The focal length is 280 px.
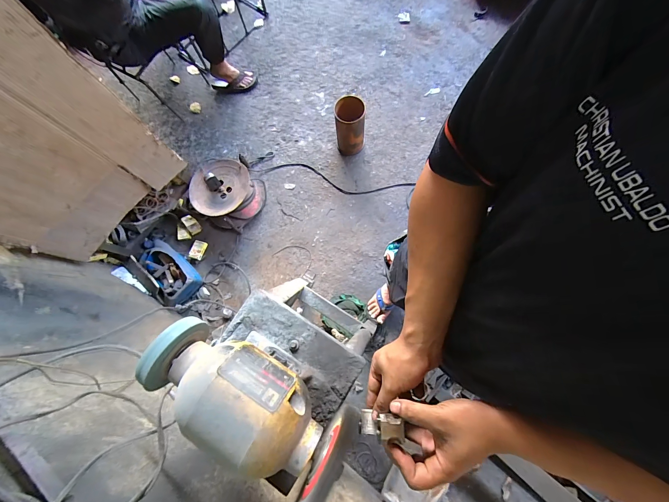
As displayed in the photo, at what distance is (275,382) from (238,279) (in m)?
1.063

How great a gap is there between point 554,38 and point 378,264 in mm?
1204

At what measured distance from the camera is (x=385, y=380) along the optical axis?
14.51 inches

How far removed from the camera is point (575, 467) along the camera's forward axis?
0.281m

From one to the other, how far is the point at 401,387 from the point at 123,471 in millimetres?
609

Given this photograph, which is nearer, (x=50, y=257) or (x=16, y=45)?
(x=16, y=45)

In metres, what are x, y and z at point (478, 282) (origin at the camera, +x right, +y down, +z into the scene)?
(0.157, 0.034, 0.309)

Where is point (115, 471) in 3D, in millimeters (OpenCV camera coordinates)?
(-428, 432, 555)

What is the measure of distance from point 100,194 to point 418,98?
5.136ft

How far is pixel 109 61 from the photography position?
121.6 centimetres

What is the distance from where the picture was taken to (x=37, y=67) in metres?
0.663

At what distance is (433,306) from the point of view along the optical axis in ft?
1.131

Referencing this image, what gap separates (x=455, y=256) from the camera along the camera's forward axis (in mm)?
331

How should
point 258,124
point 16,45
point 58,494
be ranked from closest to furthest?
1. point 58,494
2. point 16,45
3. point 258,124

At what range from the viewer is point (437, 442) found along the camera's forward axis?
0.320m

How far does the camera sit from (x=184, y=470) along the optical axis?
654 mm

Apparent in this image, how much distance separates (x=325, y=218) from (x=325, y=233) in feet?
0.249

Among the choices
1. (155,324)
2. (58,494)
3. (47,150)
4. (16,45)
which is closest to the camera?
(58,494)

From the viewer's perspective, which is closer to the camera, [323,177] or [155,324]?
[155,324]

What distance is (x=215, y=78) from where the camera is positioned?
1.538 meters

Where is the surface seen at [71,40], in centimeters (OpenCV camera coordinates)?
(-99.5, -79.9, 107.4)

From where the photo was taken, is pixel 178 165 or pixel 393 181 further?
pixel 393 181
